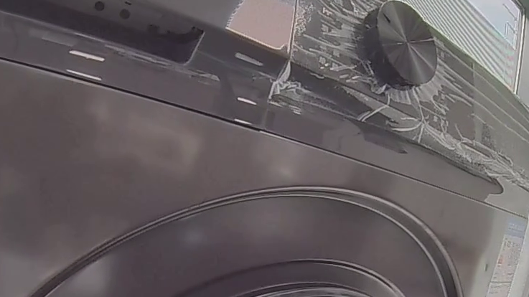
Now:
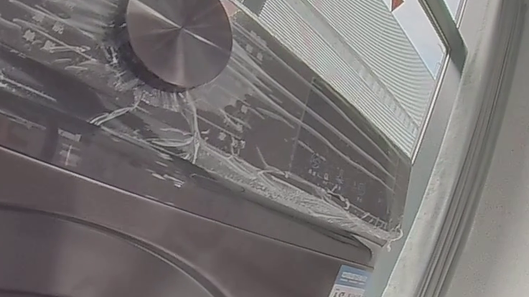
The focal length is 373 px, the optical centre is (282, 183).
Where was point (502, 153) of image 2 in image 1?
out of view
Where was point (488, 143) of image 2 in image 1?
out of view
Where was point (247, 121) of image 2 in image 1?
[446, 105]
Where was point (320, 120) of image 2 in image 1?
[483, 98]
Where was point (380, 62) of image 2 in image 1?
[462, 36]
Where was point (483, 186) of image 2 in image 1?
out of view
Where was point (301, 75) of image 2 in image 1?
[466, 64]
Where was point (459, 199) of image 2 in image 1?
out of view
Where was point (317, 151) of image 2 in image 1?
[486, 122]
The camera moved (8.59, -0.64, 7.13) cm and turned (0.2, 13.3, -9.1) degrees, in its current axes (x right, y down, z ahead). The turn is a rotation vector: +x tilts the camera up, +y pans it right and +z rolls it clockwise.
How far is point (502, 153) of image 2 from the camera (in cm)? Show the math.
In image 1: out of view, so can't triangulate
Depth ≈ 224.7 cm
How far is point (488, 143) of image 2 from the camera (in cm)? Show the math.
In image 1: out of view, so can't triangulate
Depth ≈ 213.2 cm
